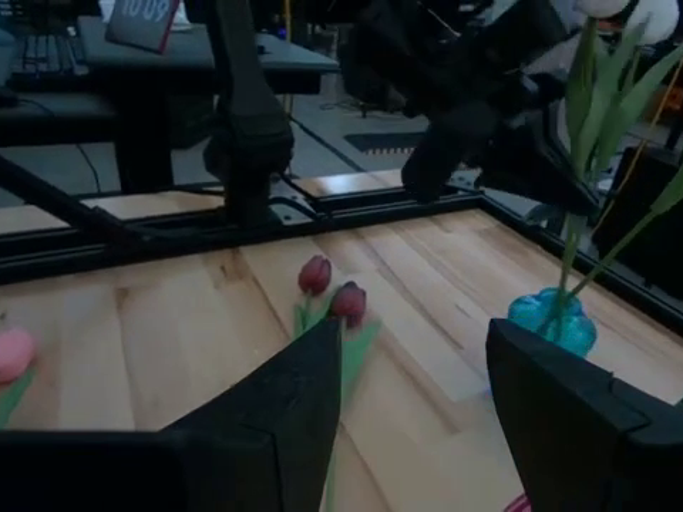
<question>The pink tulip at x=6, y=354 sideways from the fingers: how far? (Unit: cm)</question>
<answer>28.9 centimeters to the left or so.</answer>
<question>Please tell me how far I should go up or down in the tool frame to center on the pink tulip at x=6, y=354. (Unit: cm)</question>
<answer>Shift 13.3 centimeters down.</answer>
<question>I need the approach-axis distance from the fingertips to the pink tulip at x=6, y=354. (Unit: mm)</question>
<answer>Around 201 millimeters forward.</answer>
